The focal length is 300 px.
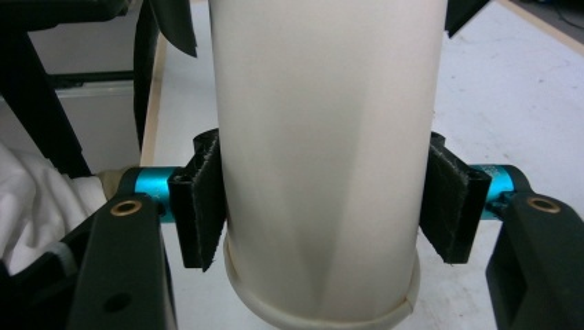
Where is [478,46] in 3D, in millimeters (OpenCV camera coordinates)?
(241, -154, 381)

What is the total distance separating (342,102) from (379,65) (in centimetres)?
1.1

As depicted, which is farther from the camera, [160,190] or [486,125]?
[486,125]

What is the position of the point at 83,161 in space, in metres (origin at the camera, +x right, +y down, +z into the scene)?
(-0.335, -0.007, 0.478)

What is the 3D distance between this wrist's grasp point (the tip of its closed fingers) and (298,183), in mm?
39

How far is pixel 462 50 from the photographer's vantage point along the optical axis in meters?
0.371

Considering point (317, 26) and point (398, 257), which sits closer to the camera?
point (317, 26)

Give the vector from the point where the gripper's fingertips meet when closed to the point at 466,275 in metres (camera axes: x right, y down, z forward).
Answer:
(0.101, 0.061, 0.075)

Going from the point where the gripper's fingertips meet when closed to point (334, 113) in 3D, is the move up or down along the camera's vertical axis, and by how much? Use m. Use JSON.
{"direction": "up", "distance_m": 0.020}

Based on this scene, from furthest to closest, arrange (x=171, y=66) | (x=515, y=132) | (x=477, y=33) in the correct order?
1. (x=477, y=33)
2. (x=171, y=66)
3. (x=515, y=132)

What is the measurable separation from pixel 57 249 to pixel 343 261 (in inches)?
2.70

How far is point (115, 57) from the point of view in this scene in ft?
4.313

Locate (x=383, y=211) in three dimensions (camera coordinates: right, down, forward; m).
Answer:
(0.024, 0.012, 0.078)

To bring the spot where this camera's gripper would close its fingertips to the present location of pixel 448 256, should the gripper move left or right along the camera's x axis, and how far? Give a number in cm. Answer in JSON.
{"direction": "right", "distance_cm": 3.6}

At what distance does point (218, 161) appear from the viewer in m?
0.094

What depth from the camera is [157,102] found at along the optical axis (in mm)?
290

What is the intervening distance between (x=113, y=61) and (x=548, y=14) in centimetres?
281.5

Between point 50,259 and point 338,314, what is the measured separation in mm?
73

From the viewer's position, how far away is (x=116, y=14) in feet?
1.060

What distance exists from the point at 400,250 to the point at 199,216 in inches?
2.27

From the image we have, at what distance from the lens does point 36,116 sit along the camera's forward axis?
0.394m

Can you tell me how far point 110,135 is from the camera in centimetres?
104.1

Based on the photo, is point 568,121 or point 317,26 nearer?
point 317,26

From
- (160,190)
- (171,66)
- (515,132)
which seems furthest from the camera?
(171,66)

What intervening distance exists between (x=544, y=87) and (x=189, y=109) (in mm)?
379

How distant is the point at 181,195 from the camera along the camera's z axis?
7.9 centimetres

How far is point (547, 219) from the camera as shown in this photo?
6.7 cm
